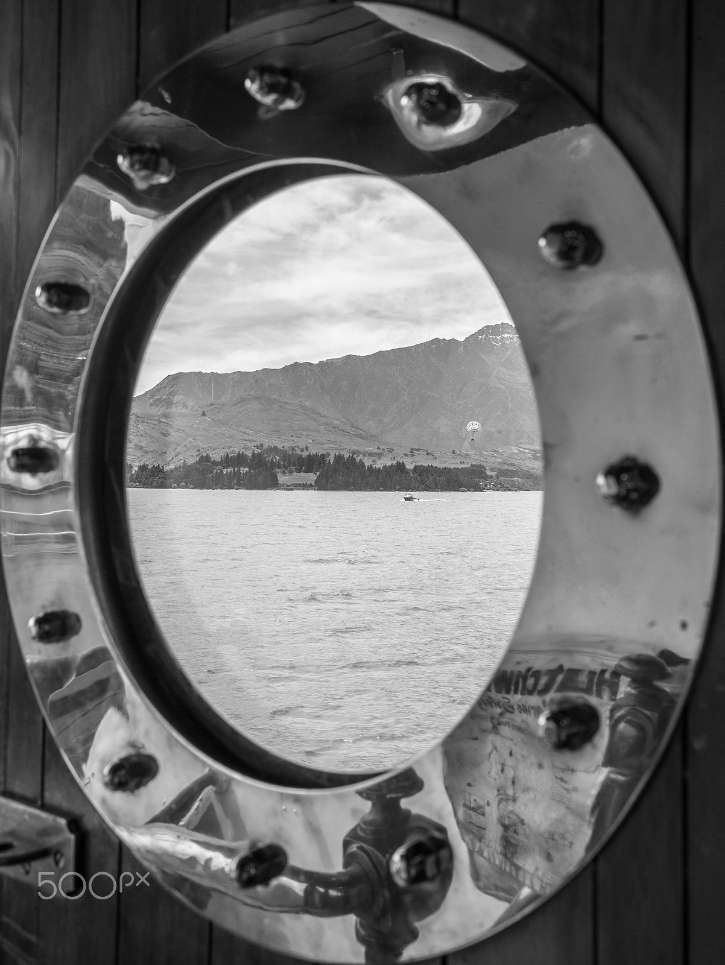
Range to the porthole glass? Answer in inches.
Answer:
approx. 25.7 inches
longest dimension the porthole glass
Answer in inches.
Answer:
approx. 11.4 inches
